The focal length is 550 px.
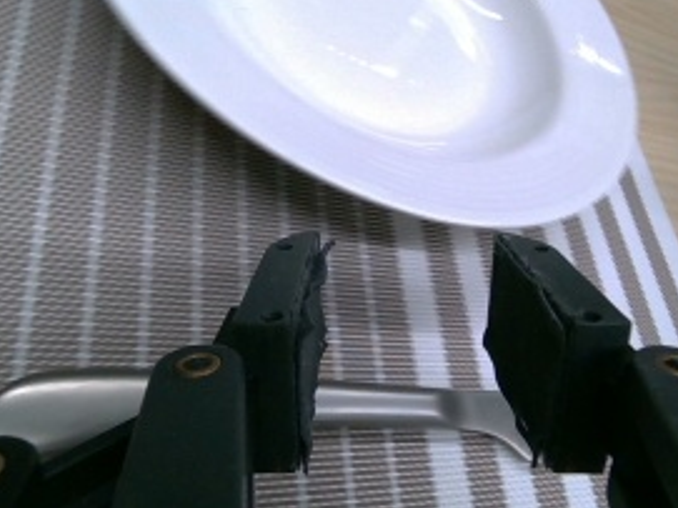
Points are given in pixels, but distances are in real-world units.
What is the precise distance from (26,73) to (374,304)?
0.12 m

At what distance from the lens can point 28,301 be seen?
129mm

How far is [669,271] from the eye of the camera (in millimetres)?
228

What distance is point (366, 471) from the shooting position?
14.1 cm

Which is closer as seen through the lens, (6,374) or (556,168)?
(6,374)

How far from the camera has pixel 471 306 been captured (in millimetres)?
177

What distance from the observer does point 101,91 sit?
0.16 m

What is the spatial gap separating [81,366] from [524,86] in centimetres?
18.8

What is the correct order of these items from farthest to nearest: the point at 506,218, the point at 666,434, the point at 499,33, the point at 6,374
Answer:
1. the point at 499,33
2. the point at 506,218
3. the point at 6,374
4. the point at 666,434

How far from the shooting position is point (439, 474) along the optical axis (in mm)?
148

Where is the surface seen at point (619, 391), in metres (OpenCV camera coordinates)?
(0.039, 0.019, 0.073)

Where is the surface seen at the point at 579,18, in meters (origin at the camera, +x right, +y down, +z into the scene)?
(0.104, -0.102, 0.229)

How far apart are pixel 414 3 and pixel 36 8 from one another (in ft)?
0.47

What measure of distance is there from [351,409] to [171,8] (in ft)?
0.38

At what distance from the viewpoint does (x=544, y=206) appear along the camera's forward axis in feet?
0.53

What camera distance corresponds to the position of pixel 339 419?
0.14 meters

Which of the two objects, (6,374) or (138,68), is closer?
(6,374)

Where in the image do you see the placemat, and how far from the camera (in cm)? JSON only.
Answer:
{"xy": [21, 203], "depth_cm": 13.8}

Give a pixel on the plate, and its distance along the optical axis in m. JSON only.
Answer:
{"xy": [396, 66], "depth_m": 0.210}
